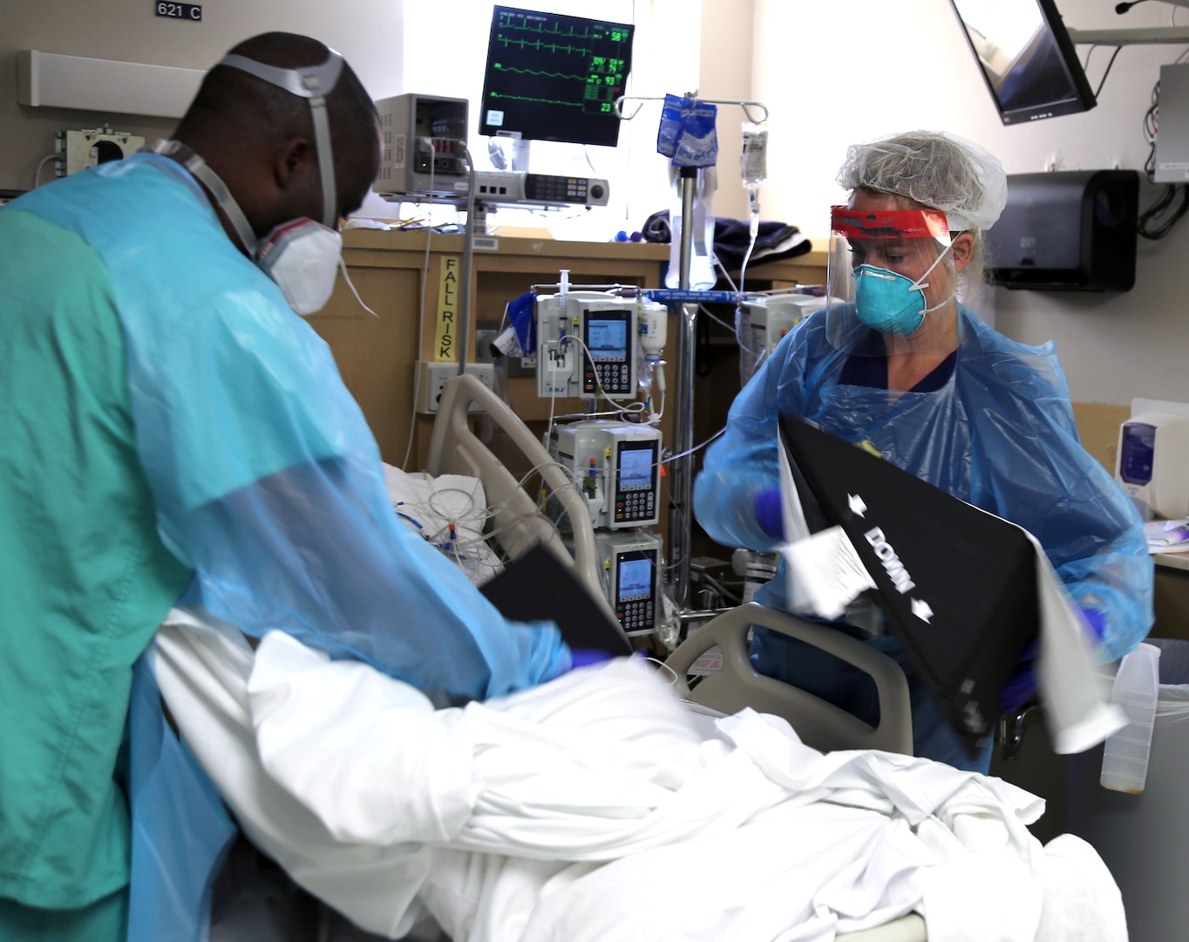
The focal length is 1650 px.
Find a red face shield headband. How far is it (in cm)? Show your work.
Pixel: (889, 224)
Opposite edges: (830, 220), (949, 228)
Apparent size = √((949 - 830)² + (228 - 220)²) = 119 px
Real size ≈ 18.5 cm
Distance from the camera = focal length · real size / apparent size = 1650 · 18.5 / 119 = 256.5 cm
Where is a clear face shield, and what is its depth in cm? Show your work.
Pixel: (889, 281)
Opposite edges: (875, 198), (902, 352)
Apparent size = √((902 - 875)² + (352 - 198)²) = 156 px
Real size ≈ 24.4 cm
Distance from the camera = focal length · real size / apparent size = 1650 · 24.4 / 156 = 258.1 cm
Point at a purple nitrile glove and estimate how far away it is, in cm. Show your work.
Pixel: (1029, 666)
Opposite edges: (999, 704), (1100, 611)
Apparent size = √((1100 - 999)² + (704 - 611)²) = 137 px
Real size ≈ 18.1 cm
Distance from the camera = focal length · real size / apparent size = 1650 · 18.1 / 137 = 218.0 cm
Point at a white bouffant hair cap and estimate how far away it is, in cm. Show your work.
Pixel: (933, 175)
Opposite edges: (846, 153), (1006, 194)
Apparent size = √((1006 - 846)² + (194 - 153)²) = 165 px
Real size ≈ 25.7 cm
Distance from the camera = focal length · real size / apparent size = 1650 · 25.7 / 165 = 257.0 cm
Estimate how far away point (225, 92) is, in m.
1.95
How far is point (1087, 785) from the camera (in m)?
2.75
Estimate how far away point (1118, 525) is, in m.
2.38
